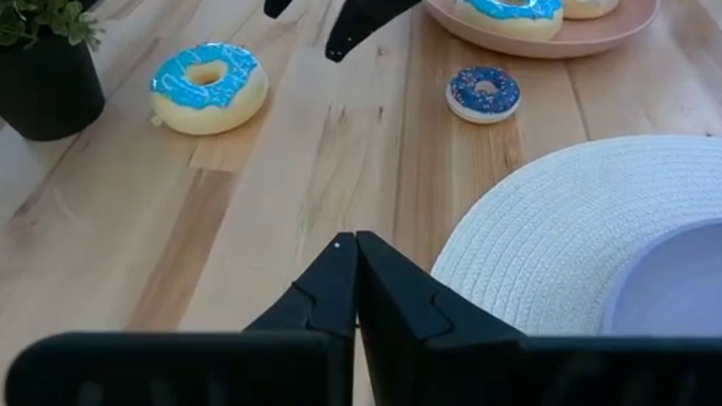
[request] Please work out how wide the tiny blue-iced donut seen at (481, 93) is.
[reply] 46 mm
[request] What depth does the camera see the tiny blue-iced donut seen at (481, 93) at?
[reply] 289 mm
